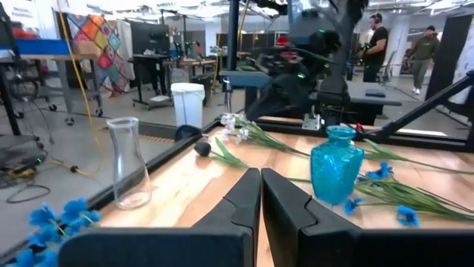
Verify: width of the turquoise vase at (336, 156) > 0.04 m?
=> Yes.
how long the turquoise vase at (336, 156) in real life
=> 0.130 m.
how far the black tulip bud at (203, 145) from the turquoise vase at (336, 156)
=> 0.317 m.
Depth-wise, the black tulip bud at (203, 145) or the turquoise vase at (336, 156): which comes first?
=> The turquoise vase.
